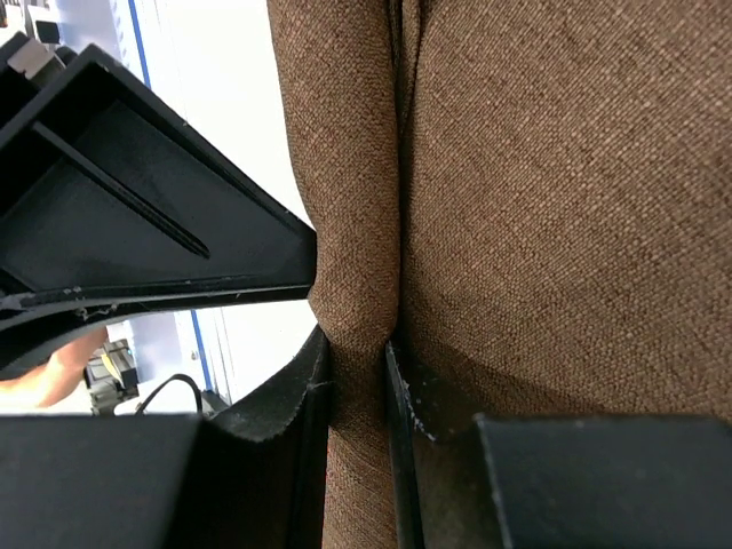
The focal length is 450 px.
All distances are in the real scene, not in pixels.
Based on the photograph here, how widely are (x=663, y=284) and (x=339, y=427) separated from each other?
0.300ft

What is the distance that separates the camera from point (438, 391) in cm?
9.5

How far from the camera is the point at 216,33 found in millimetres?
221

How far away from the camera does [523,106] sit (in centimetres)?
9.6

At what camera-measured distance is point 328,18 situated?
111 millimetres

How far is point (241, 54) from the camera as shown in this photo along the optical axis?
0.206 metres

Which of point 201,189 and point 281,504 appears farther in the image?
point 201,189

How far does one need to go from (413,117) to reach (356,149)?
0.72 inches

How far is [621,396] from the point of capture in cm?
9.5

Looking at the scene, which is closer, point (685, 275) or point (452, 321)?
point (685, 275)

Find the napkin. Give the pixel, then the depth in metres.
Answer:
(549, 206), 0.097 metres

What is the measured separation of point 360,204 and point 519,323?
0.049 metres

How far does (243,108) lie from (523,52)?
15.4 centimetres

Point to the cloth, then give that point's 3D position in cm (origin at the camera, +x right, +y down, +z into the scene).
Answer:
[358, 357], at (-0.1, 2.6, 12.9)

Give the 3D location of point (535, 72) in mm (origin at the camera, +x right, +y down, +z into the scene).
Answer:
(36, -39, 93)

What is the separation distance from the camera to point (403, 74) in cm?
12.1

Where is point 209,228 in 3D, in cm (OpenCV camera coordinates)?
(-4.0, -1.0, 12.2)

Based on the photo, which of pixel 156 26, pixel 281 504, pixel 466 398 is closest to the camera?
pixel 281 504

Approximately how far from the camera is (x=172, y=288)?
11.9 centimetres
